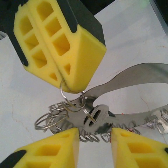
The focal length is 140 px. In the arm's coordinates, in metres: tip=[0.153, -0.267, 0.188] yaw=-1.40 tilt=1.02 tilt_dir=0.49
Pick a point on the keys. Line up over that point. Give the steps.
Keys: at (166, 124)
Where the gripper would land: (144, 147)
Error right in the image ≈ 0.041 m
Error up in the image ≈ 0.033 m
Image right, in the arm's axes = (cos(yaw), sin(yaw)) = (cos(-1.40), sin(-1.40)) = (0.170, -0.985)
Image up, in the arm's axes = (-sin(yaw), cos(yaw)) = (0.985, 0.170)
Move = error right · image right + error up · image up = 0.041 · (0.170, -0.985) + 0.033 · (0.985, 0.170) = (0.039, -0.035) m
Goal = tip + move = (0.153, -0.267) + (0.039, -0.035) = (0.192, -0.302) m
Length of the move = √(0.039² + (-0.035)²) = 0.052 m
Lined up before the move (within 0.02 m)? 0.052 ≥ 0.02, so no
